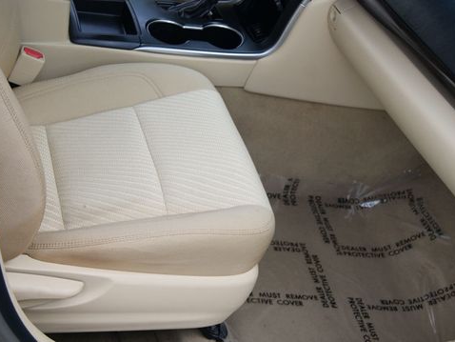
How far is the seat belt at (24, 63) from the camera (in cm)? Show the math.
Edge pixels: (32, 47), (16, 85)
True span: about 7.6 cm
Apparent span = sqrt((32 - 16)^2 + (85 - 47)^2) = 41 px
Focal length: about 840 px
Distance from the camera = focal length * true span / apparent span = 840 * 7.6 / 41 = 155.7 cm
